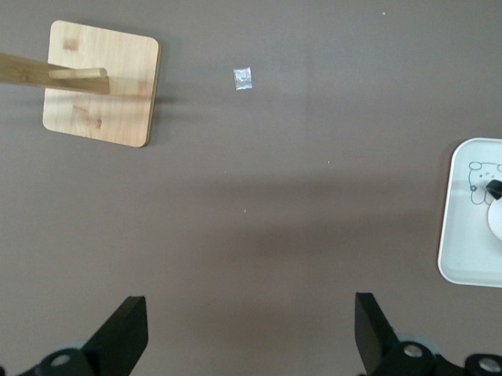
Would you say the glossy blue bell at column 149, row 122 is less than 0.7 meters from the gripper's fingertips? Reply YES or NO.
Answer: Not found
find the forward offset of the small scrap from the fingertips along the tool axis
(in m) Digits only.
Answer: 0.365
